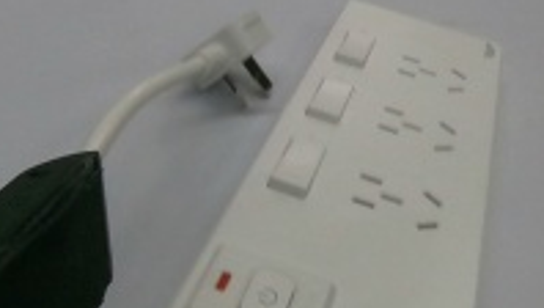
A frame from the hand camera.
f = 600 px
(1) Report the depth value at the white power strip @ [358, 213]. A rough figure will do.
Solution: About 21 cm.
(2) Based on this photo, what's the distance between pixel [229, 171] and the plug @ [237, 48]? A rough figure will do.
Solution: About 5 cm.
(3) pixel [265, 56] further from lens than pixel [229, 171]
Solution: Yep.
